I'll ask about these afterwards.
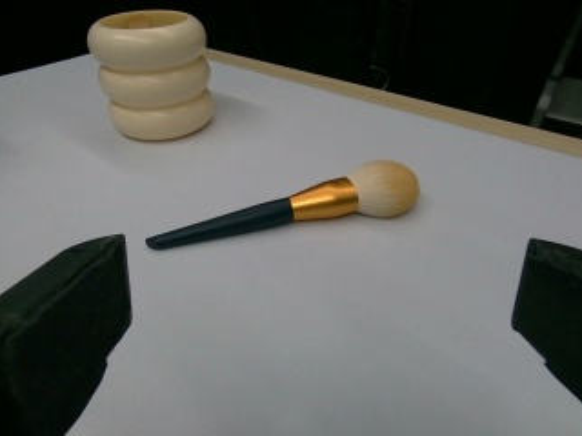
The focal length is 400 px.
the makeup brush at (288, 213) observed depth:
27.0 centimetres.
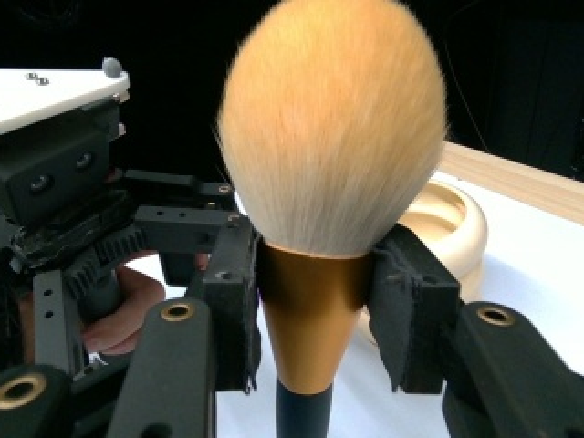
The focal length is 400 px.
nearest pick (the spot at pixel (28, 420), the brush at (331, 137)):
The spot at pixel (28, 420).
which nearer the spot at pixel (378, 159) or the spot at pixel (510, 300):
The spot at pixel (378, 159).
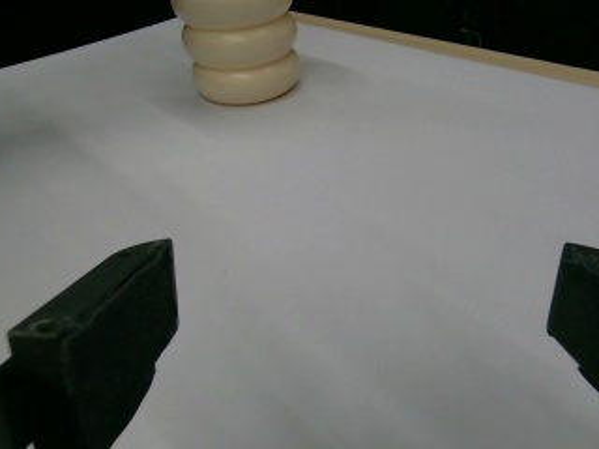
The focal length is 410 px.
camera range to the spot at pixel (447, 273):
20.5 centimetres.
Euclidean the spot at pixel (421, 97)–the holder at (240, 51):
16.1 centimetres.
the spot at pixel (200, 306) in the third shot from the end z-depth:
22.1 centimetres.
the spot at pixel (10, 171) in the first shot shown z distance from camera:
33.3 centimetres.
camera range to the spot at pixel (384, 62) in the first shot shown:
174.2 centimetres.
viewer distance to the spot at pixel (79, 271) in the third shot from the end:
7.1 centimetres.
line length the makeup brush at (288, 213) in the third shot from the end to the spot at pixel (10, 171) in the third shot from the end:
25.2 centimetres.
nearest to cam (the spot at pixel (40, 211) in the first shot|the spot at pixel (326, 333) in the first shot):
The spot at pixel (326, 333) in the first shot.
